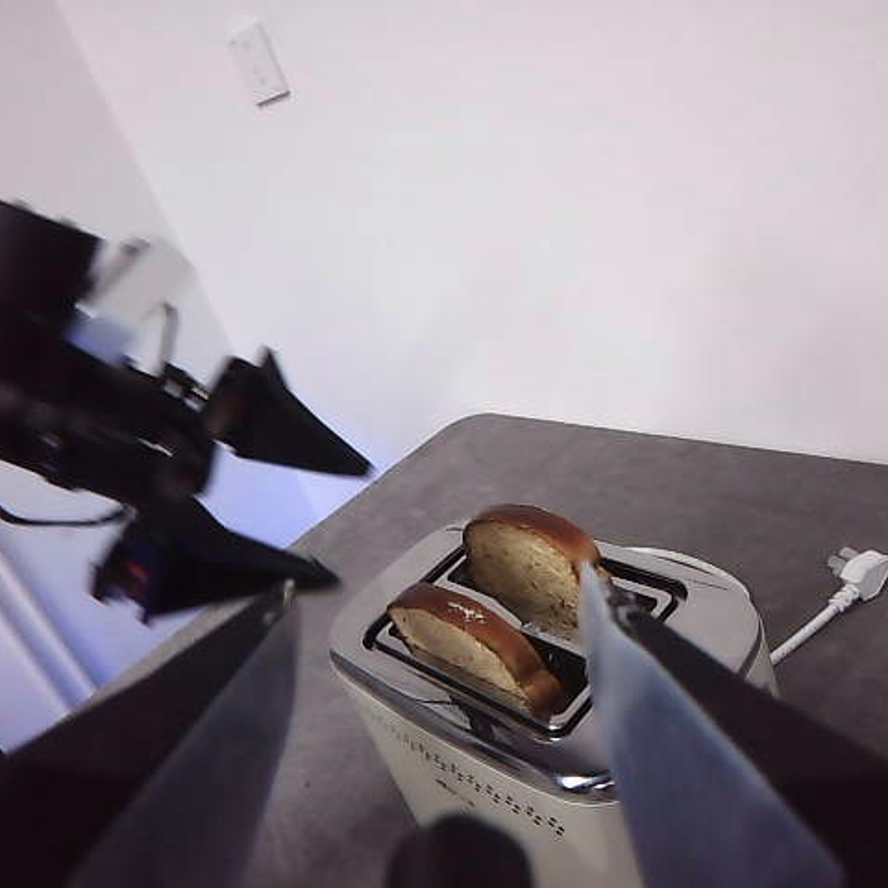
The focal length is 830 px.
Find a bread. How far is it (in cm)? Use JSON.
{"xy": [450, 629], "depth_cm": 41.7}
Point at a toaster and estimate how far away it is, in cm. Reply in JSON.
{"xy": [461, 750], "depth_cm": 41.5}
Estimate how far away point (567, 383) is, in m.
1.017
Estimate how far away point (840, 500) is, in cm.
75.4
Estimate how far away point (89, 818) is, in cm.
6.5
